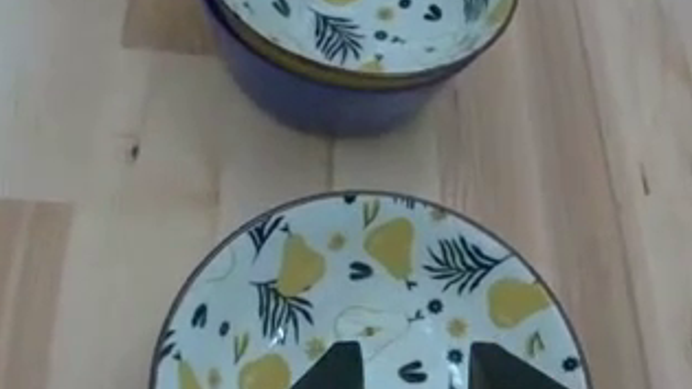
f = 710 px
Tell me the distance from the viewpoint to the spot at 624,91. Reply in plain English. From where the picture was taken, the spot at 624,91 is about 338mm away.
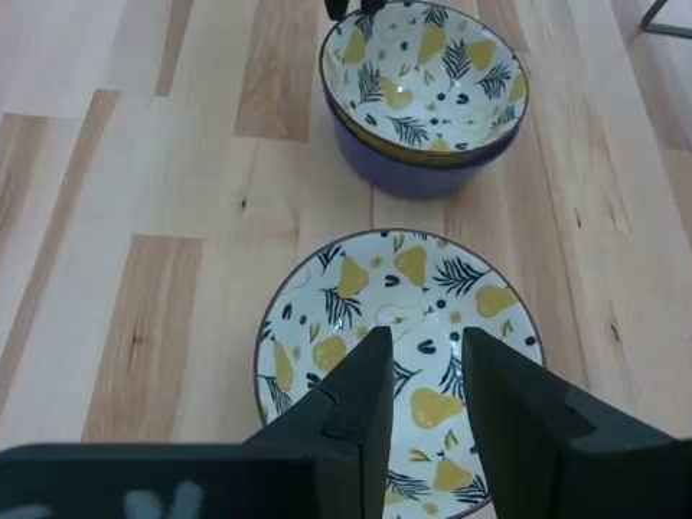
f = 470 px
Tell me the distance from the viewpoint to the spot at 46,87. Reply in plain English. From where the picture was taken, the spot at 46,87 is about 304mm away.
